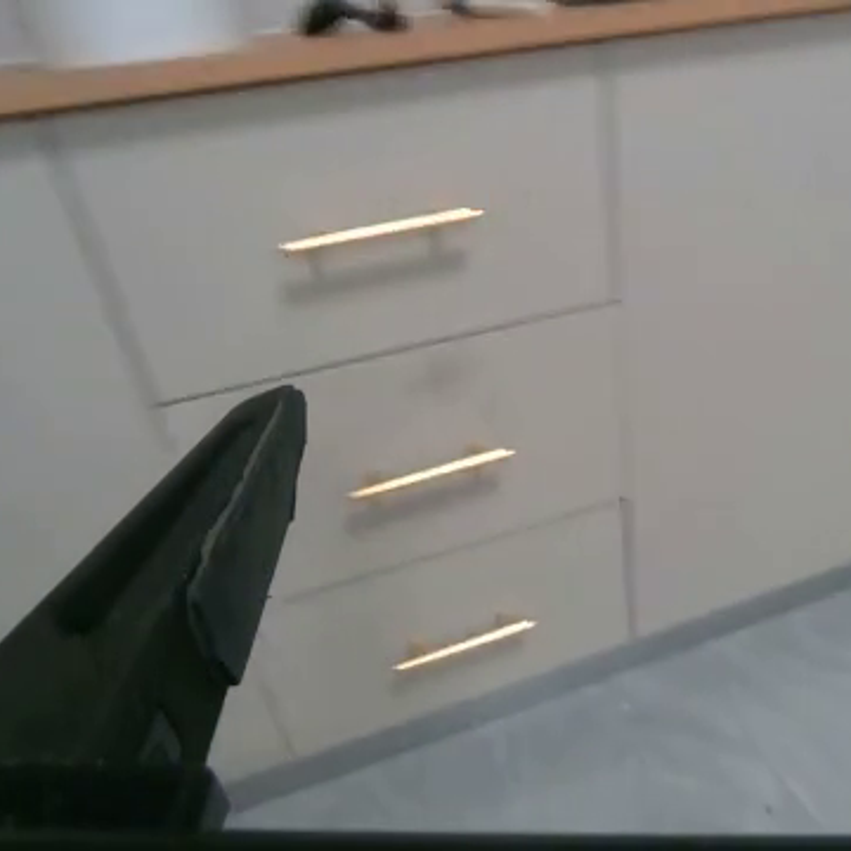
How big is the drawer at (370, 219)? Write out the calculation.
Actual size ≈ 38.2 cm
Endpoints: (107, 260), (604, 183)
Size in the image = sqrt((604 - 107)^2 + (260 - 183)^2) = 503 px
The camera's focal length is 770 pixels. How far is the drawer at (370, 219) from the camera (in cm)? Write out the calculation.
Distance = focal length * actual size / size in the image = 770 * 38.2 / 503 = 58.5 cm
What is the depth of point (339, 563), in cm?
71.2
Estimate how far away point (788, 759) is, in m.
0.848
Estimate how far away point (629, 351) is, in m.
0.722
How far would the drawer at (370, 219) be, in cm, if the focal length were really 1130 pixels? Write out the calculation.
Distance = focal length * actual size / size in the image = 1130 * 38.2 / 503 = 85.8 cm
